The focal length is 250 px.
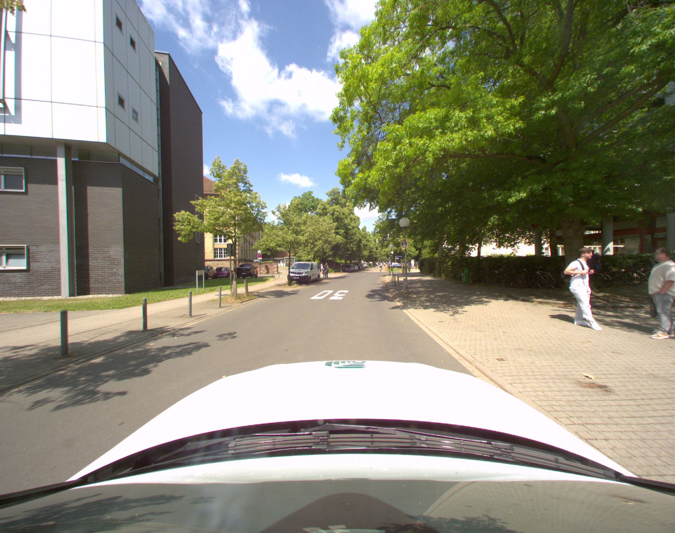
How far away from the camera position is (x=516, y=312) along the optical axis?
7.22 meters

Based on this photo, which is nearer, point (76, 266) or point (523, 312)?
point (523, 312)

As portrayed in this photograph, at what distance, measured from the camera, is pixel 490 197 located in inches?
353

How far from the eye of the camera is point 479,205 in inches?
368

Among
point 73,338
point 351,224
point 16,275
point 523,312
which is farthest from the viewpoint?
point 351,224

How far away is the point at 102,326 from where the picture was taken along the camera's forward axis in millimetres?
6577

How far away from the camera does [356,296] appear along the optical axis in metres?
12.0

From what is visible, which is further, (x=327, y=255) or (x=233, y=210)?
(x=327, y=255)

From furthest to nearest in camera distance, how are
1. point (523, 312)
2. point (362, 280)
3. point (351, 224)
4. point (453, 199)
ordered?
point (351, 224), point (362, 280), point (453, 199), point (523, 312)

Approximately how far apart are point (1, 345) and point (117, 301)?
6491mm

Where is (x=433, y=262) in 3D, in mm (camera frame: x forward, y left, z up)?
(30201, -10962, 254)

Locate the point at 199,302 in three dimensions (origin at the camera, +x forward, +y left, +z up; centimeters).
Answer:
(1050, 593, -154)

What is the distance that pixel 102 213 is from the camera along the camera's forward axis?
13350 millimetres

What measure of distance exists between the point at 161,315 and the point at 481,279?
57.1 feet

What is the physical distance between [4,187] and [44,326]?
40.5 feet

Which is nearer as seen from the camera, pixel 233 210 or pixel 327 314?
pixel 327 314

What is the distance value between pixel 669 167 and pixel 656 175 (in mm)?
917

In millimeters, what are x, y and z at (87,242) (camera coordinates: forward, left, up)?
(13184, 13309, 1158)

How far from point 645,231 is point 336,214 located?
111ft

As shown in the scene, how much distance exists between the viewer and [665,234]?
21.1 meters

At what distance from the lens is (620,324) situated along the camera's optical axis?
223 inches

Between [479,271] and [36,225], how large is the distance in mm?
25080

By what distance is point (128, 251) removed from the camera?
1408 centimetres
